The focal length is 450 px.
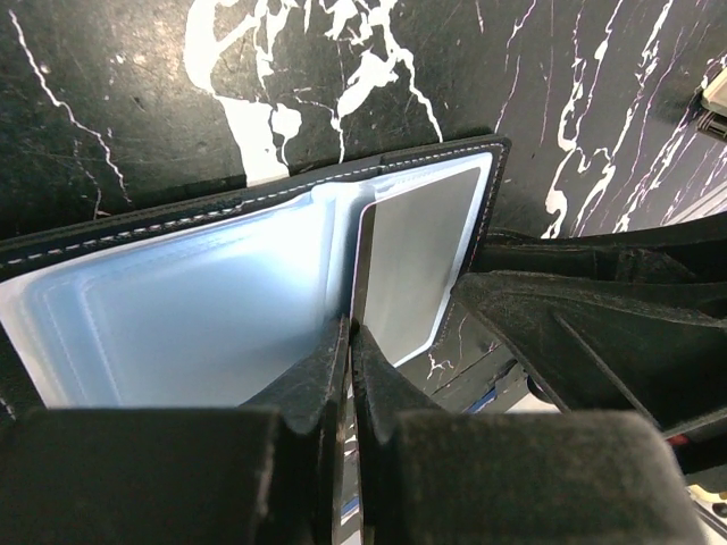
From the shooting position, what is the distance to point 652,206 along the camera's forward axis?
1.064 ft

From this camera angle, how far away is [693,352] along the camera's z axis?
13.5 centimetres

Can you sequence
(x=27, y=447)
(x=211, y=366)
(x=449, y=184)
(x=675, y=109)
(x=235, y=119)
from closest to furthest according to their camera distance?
(x=27, y=447), (x=235, y=119), (x=211, y=366), (x=449, y=184), (x=675, y=109)

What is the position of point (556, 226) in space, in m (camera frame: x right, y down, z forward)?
(0.106, -0.026, 0.234)

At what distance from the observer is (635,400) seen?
14.3 cm

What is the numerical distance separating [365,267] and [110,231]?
0.236ft

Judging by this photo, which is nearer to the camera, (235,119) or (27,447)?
(27,447)

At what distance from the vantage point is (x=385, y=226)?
0.132m

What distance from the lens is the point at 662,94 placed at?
22.3cm

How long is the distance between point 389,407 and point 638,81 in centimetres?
20.4

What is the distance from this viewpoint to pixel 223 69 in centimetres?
8.6

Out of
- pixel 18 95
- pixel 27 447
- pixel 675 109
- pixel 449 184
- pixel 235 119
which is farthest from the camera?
pixel 675 109

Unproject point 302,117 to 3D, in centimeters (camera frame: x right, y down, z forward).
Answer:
(-1.2, -3.7, 10.4)

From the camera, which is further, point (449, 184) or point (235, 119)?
point (449, 184)

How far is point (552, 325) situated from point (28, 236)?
150mm

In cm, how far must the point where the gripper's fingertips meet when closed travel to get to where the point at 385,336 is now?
2.5

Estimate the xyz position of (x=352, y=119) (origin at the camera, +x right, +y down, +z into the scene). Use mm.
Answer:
(-1, -39, 113)

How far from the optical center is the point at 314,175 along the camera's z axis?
11.3 centimetres

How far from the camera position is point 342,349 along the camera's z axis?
0.383 feet

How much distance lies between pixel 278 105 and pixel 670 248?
0.449ft

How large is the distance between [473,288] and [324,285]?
0.207 ft

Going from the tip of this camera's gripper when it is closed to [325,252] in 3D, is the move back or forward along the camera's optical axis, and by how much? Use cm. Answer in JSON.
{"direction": "back", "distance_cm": 2.6}

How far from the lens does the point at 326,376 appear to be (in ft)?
0.315

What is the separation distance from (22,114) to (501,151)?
135mm

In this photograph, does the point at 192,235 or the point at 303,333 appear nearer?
the point at 192,235

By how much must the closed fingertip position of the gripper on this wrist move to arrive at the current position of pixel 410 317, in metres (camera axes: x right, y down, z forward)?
(0.023, -0.003, 0.025)

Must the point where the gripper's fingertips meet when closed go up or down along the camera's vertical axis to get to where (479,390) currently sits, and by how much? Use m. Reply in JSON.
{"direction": "down", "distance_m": 0.063}
